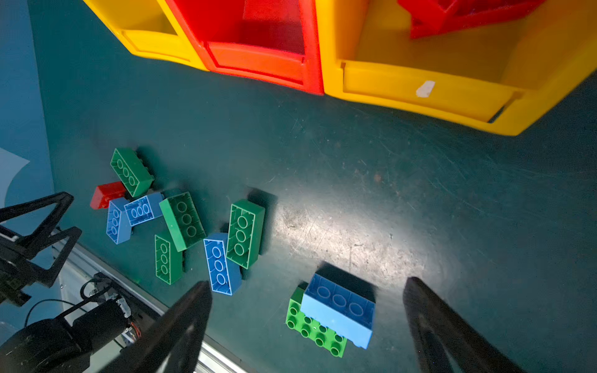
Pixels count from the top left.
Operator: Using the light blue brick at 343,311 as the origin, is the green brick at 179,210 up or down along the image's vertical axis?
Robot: up
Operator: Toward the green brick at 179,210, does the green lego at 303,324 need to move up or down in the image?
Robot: up
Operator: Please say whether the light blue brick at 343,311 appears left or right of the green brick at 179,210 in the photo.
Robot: right
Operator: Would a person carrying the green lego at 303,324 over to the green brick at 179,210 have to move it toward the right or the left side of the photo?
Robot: left
